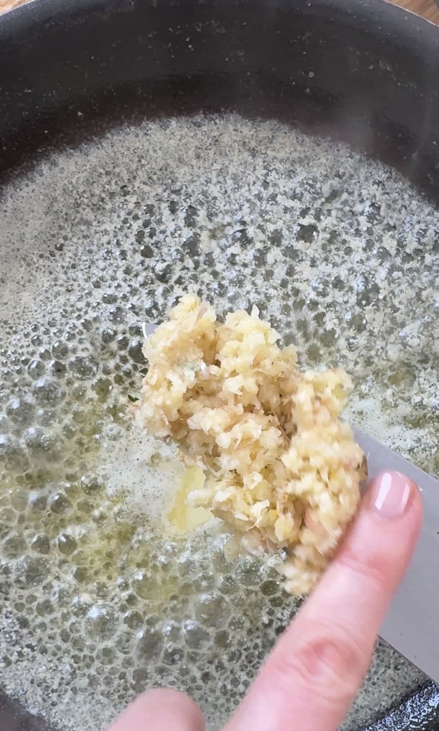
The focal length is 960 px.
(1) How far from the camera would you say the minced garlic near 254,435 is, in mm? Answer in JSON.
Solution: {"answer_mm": 203}
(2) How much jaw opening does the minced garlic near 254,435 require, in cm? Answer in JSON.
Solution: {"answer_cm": 4.2}
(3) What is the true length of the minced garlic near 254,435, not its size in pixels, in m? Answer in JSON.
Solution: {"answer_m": 0.063}
